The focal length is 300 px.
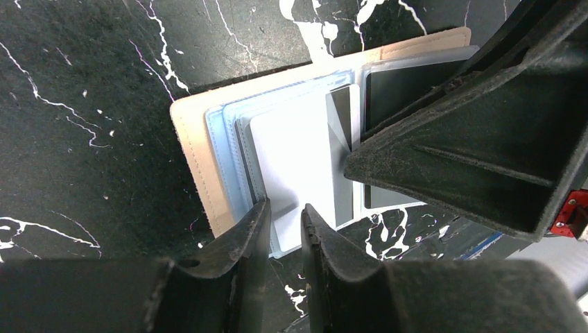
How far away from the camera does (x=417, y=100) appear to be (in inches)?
5.66

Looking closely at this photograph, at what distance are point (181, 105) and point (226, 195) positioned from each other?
0.047 m

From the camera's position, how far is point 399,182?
0.452ft

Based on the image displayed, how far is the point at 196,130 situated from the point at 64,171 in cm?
5.3

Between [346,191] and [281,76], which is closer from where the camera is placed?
[281,76]

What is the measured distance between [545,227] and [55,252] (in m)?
0.196

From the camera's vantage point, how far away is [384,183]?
14.1 centimetres

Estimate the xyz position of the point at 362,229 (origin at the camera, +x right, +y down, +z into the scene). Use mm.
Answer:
(51, 42, 208)

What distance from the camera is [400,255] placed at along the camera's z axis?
247mm

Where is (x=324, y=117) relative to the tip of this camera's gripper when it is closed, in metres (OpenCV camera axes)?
(0.019, -0.041, -0.012)

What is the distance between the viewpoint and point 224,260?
0.245 ft

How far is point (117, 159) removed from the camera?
12.2cm

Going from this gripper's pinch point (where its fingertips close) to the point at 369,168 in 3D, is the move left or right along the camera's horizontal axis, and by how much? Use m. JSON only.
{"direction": "right", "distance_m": 0.041}

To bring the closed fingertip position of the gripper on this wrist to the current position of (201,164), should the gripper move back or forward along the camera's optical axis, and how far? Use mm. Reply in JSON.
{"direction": "back", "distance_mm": 19}

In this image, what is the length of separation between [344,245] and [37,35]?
0.117 meters

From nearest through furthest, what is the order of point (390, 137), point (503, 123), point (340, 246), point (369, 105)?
point (340, 246) → point (503, 123) → point (390, 137) → point (369, 105)

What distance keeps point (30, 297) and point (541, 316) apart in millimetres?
52

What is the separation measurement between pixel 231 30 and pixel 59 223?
10.7 cm

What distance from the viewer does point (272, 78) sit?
5.06 inches

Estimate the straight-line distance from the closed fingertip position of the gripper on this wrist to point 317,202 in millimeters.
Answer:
20

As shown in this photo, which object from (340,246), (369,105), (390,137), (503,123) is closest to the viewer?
(340,246)

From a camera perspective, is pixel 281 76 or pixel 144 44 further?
pixel 281 76

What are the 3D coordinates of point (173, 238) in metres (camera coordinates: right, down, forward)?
(-0.058, 0.034, 0.150)

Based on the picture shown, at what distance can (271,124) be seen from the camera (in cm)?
12.8

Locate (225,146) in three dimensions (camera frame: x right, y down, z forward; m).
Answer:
(-0.027, -0.010, 0.130)

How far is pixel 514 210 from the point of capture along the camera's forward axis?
11.7 cm
